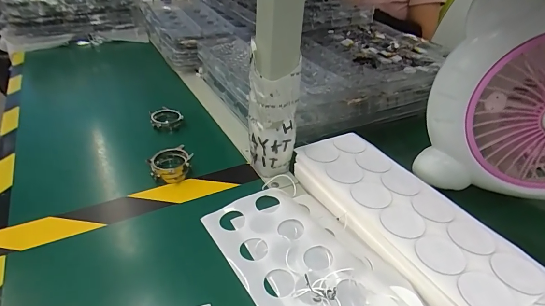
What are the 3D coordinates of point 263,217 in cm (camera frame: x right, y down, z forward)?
(-1.0, 7.3, 39.5)

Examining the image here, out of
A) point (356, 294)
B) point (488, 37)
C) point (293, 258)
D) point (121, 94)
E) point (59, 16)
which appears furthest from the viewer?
point (121, 94)

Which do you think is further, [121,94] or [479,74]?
[121,94]

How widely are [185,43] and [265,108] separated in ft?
1.24

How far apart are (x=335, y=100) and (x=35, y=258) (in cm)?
42.7

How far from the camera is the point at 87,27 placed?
32.42 inches

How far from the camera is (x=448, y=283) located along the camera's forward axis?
29.8 cm

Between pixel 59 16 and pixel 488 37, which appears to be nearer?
pixel 488 37

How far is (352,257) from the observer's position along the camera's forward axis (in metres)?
0.34

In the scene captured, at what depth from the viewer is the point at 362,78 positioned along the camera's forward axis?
57.5 centimetres

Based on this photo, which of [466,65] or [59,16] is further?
[59,16]

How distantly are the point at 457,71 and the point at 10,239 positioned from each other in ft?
1.71

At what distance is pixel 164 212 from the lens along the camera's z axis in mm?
396

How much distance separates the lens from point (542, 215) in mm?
463

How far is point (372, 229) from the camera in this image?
0.35m

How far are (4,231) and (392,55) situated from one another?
646mm

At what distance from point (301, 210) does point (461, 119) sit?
8.58 inches

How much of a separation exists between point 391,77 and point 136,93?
0.65 m

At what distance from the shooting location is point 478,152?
42.3 centimetres

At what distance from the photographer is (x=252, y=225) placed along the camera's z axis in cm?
38.5

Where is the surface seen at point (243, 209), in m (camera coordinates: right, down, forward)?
(-0.034, 0.066, 0.401)

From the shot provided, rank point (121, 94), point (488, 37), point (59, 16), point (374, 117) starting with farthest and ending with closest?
point (121, 94), point (59, 16), point (374, 117), point (488, 37)

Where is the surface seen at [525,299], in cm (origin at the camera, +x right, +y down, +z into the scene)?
(20.9, 12.1, 28.7)
